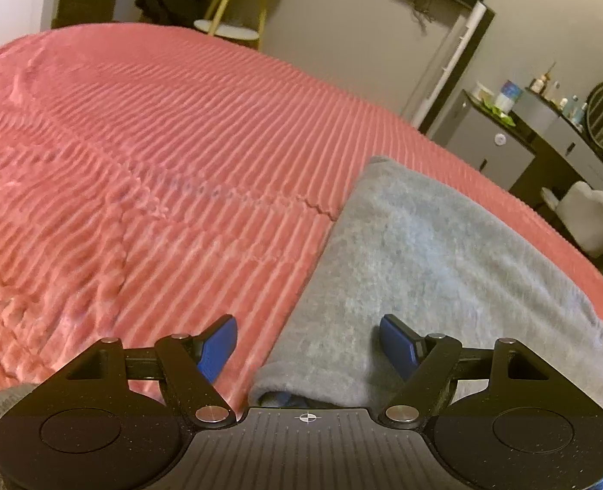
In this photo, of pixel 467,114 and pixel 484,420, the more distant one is pixel 467,114.
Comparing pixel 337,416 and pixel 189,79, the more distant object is pixel 189,79.
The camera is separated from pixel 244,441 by 5.5 cm.
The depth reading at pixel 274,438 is 5.6 cm.
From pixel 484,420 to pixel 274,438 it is 4.5 cm.
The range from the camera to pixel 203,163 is 30.0 cm.
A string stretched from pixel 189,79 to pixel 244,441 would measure 48.3 cm.
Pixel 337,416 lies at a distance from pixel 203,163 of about 28.5 cm.
